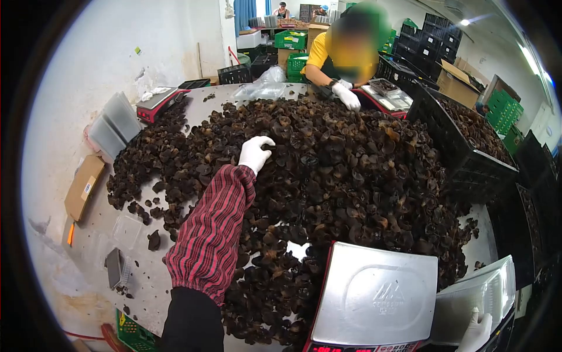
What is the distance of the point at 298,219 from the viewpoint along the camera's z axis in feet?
1.580

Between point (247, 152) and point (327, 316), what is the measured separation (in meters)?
0.389

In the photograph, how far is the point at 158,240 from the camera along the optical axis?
414mm

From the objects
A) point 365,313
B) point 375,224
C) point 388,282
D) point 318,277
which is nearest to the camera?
point 365,313

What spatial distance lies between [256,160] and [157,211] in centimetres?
41.8

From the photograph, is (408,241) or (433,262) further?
(408,241)

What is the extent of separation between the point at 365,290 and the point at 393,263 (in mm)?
89

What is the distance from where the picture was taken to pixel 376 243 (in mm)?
417

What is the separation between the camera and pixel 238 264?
416mm

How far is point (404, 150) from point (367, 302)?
1.242 feet

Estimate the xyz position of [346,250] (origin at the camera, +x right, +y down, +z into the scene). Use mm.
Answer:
(105, 137, 352)

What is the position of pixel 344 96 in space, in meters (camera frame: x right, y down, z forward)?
(0.223, -0.413, 0.747)

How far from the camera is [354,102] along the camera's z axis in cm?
74.6

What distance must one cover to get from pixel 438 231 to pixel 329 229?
33.8 centimetres

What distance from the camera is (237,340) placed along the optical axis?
29.7cm

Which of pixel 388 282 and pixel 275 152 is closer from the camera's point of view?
pixel 388 282

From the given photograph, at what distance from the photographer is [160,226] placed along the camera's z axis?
45.8 centimetres

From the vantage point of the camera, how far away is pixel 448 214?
17.28 inches

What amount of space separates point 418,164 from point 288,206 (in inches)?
14.79

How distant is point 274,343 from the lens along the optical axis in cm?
31.4

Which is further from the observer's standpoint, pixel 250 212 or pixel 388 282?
pixel 250 212

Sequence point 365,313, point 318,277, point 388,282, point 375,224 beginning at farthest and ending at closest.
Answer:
point 375,224 → point 318,277 → point 388,282 → point 365,313

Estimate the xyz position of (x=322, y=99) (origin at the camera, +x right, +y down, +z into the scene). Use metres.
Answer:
(0.130, -0.434, 0.831)
